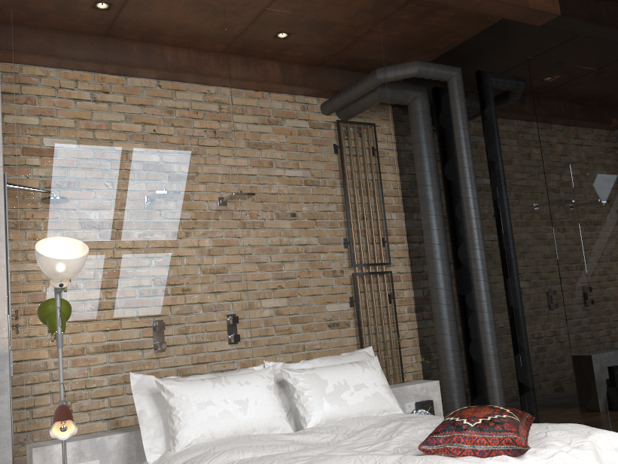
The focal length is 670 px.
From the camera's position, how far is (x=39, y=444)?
3.67 m

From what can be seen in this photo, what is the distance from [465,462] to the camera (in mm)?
2580

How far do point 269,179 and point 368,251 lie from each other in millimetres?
959

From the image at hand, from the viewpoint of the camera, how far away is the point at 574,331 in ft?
16.4

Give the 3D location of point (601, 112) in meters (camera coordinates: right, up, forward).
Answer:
(2.11, 0.86, 4.77)

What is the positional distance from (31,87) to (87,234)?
3.09 feet

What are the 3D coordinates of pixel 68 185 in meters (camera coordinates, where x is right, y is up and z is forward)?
(-1.45, 0.28, 4.05)

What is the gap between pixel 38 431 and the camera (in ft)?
12.3

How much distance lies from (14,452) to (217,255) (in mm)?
1953

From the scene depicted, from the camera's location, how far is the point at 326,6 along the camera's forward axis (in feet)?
16.6

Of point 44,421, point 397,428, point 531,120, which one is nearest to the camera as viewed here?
point 397,428

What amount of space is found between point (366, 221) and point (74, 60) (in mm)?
2355

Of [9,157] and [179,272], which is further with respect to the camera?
[9,157]

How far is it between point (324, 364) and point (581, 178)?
2.37 metres

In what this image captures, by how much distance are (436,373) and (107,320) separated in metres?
3.43

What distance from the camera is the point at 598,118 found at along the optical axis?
4.80 m

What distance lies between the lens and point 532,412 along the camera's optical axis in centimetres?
534

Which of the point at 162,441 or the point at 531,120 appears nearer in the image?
the point at 162,441

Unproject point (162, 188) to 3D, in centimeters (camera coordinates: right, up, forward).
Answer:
(-95, 28, 435)

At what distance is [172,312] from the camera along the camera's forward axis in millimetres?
4242

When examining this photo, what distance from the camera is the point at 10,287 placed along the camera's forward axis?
476cm

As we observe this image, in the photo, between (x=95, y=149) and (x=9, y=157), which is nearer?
(x=95, y=149)

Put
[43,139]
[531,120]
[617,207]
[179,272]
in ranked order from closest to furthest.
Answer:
[43,139] → [179,272] → [617,207] → [531,120]
